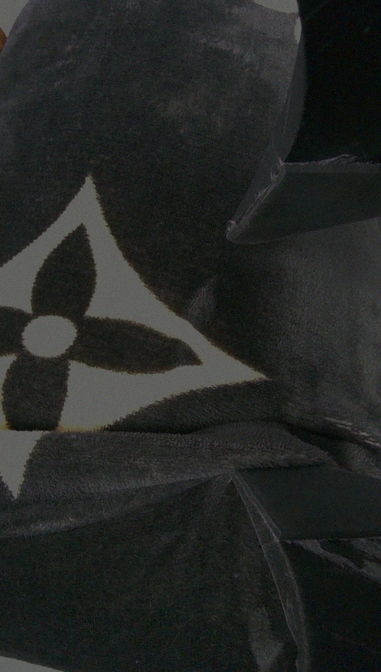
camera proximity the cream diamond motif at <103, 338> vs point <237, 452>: Point <237, 452>.
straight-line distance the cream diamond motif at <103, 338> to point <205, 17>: 20.6 centimetres.
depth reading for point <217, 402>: 15.1 centimetres.
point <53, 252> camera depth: 16.6 centimetres.
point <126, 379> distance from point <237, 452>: 5.6 centimetres.
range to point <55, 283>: 16.1 centimetres.
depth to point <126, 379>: 15.1 centimetres.
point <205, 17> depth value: 20.6 centimetres.
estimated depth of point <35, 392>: 14.9 centimetres.
